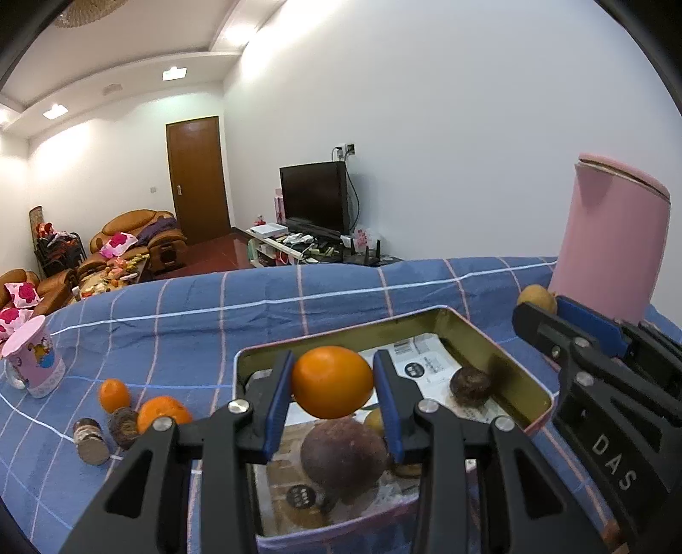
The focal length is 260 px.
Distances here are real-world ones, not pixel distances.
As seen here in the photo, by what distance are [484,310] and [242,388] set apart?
26.5 centimetres

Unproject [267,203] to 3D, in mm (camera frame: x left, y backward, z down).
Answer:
(728, -2717, -969)

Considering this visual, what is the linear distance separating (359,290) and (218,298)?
15.8 cm

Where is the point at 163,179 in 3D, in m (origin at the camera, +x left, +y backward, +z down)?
(2.621, -3.135, -1.733)

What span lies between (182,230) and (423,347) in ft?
14.145

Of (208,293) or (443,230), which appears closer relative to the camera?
(208,293)

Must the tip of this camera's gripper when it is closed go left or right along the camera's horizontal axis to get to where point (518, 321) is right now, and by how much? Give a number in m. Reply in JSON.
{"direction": "right", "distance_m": 0.094}

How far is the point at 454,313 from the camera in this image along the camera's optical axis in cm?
22.7

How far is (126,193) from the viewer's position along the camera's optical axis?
2.818 metres

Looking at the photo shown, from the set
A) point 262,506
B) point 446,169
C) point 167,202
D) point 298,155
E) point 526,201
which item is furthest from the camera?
point 167,202

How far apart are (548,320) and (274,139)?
267.1 centimetres

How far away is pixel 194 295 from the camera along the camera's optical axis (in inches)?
10.86

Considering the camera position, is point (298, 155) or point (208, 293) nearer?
point (208, 293)

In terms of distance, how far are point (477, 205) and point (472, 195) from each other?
0.046m

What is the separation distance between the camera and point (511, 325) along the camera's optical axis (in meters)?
0.261

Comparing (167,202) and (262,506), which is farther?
(167,202)

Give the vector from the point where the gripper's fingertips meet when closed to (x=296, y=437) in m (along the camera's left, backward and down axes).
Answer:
(0.027, -0.042, 0.074)

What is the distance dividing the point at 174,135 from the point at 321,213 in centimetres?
334.0

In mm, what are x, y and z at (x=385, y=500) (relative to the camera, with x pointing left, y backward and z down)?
(-32, -122, 130)

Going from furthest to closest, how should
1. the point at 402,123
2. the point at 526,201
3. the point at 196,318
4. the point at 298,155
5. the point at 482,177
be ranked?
the point at 298,155 → the point at 402,123 → the point at 482,177 → the point at 526,201 → the point at 196,318

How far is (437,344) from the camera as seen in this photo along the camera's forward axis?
0.251 meters

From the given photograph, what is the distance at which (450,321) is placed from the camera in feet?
0.777

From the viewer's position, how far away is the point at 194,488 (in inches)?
4.49

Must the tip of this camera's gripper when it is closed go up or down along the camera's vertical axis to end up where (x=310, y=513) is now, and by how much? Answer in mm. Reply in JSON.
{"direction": "down", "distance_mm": 101}

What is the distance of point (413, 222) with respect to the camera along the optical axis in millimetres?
1273

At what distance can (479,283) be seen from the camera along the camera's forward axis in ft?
0.907

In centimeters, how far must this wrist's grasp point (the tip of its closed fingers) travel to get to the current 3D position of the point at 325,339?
9.1
